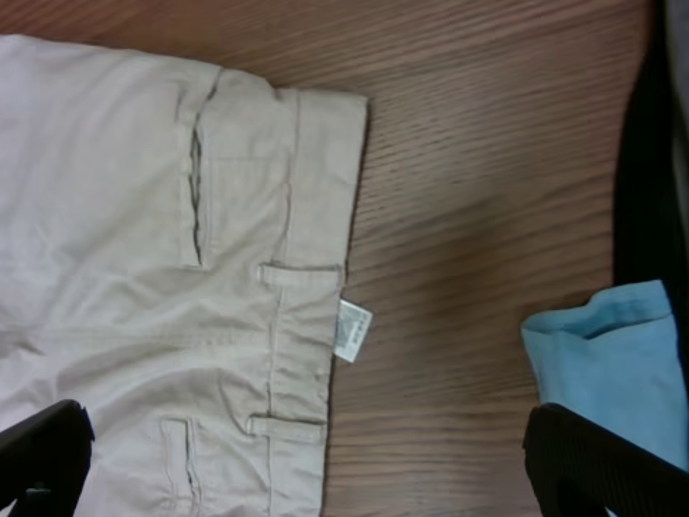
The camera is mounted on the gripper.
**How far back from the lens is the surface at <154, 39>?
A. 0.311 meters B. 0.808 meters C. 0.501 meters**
A. 0.311 meters

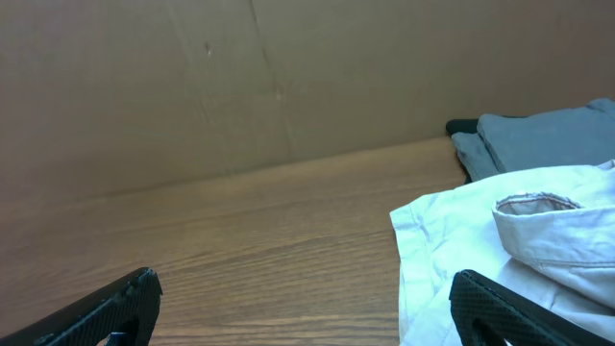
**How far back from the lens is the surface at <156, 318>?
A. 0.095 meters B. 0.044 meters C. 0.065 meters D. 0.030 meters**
A. 0.095 meters

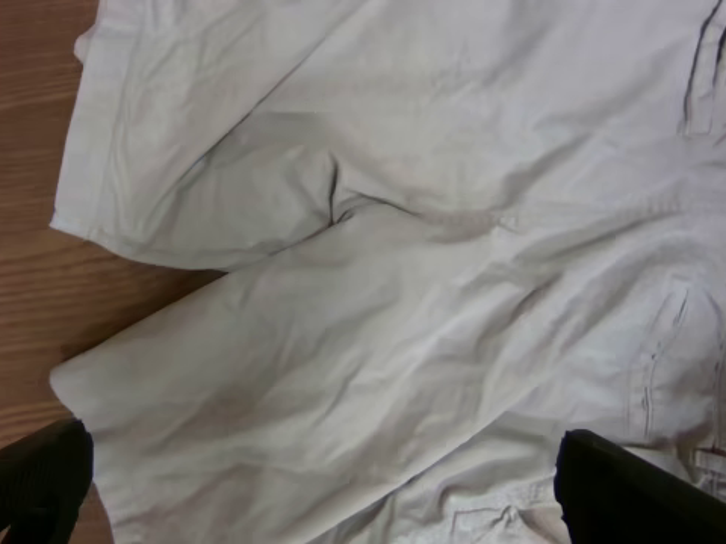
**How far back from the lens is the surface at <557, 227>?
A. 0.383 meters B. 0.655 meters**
A. 0.383 meters

